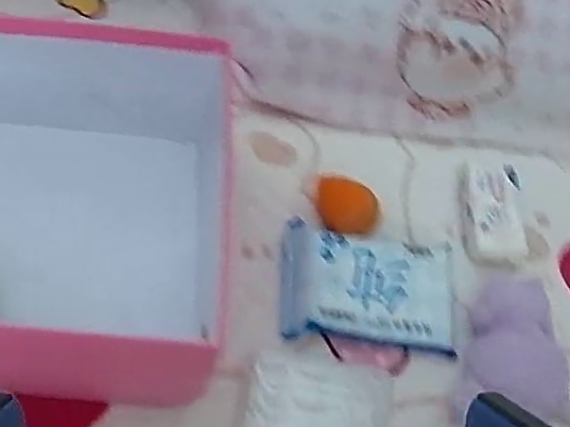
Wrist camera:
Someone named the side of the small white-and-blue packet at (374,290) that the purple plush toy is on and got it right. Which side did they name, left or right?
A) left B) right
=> B)
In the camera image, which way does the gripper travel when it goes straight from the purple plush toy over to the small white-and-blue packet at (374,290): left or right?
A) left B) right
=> A)
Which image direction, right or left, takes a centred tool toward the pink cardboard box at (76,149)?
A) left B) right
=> A)
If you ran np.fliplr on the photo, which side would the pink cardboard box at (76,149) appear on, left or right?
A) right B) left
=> A)
